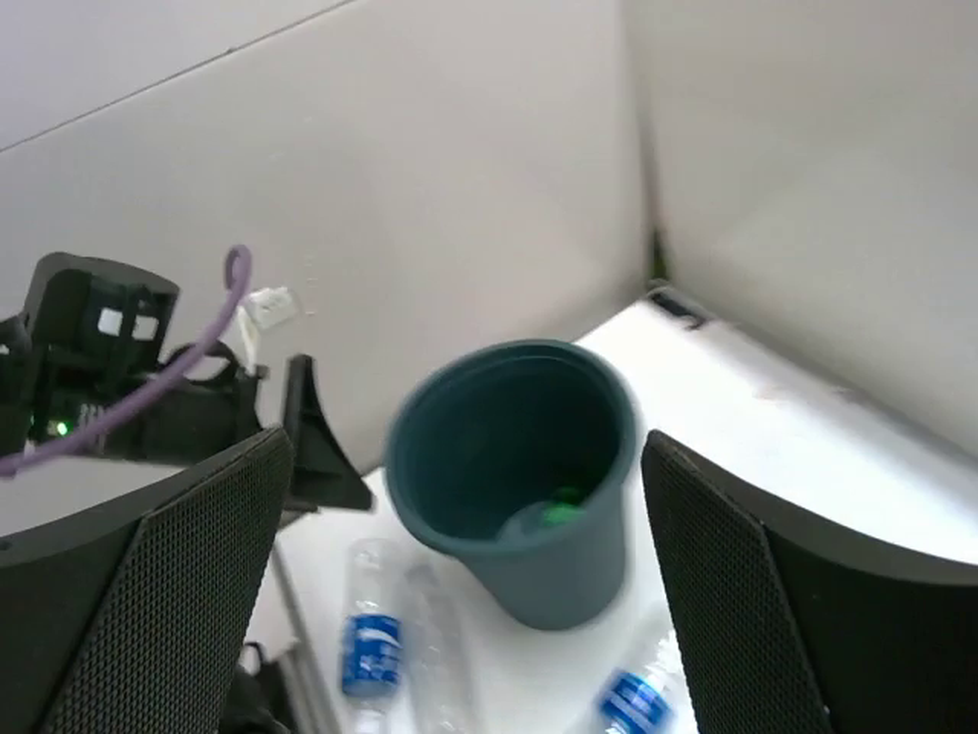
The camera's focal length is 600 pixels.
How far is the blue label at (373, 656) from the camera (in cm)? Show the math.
Real size ≈ 5.9 cm
Edges: (343, 656), (399, 656)
Size in the image = 399 - 343 = 56 px
Distance = focal length × real size / size in the image = 600 × 5.9 / 56 = 63.2 cm
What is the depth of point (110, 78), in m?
0.512
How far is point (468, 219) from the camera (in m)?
0.775
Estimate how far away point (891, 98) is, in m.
0.510
